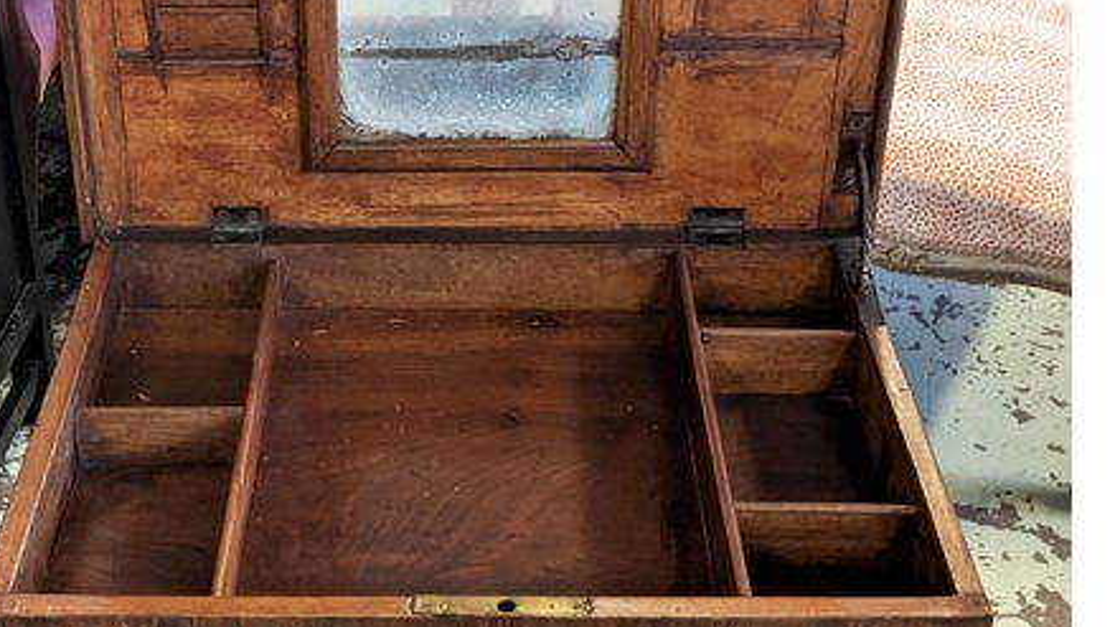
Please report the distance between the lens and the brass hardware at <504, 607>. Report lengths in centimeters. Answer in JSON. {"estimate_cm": 131.4}
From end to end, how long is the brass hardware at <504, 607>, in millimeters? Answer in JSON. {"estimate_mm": 100}
